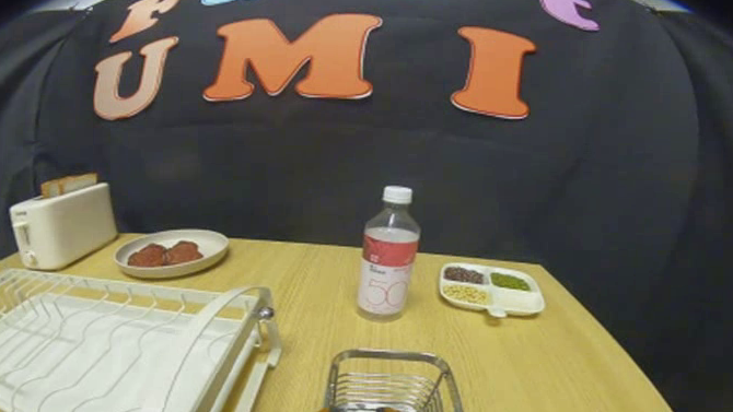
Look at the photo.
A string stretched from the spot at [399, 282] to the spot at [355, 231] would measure 28 centimeters.
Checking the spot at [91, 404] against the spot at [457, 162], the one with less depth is the spot at [91, 404].
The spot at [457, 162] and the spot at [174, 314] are 56 centimeters apart.
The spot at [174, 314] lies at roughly 32 centimeters from the camera.
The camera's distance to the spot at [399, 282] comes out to 38 centimeters.
